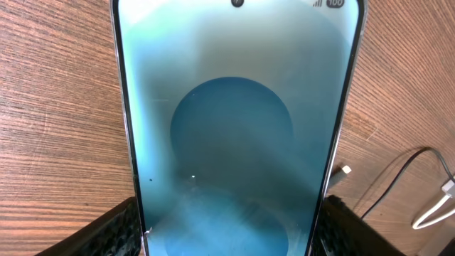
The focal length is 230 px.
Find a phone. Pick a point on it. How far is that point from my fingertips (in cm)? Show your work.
Where the fingertips would meet: at (225, 210), depth ≈ 9.5 cm
Phone: at (236, 66), depth ≈ 6.9 cm
Forward = object depth − fingertip depth = 6.9 − 9.5 = -2.6 cm
Right of the fingertips ≈ 0.4 cm
Down from the fingertips ≈ -5.2 cm
Straight-line distance = √(forward² + right² + down²) = √((-2.6)² + 0.4² + (-5.2)²) = 5.8 cm
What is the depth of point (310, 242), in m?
0.091
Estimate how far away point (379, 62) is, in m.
0.180
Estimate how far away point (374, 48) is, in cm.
17.0
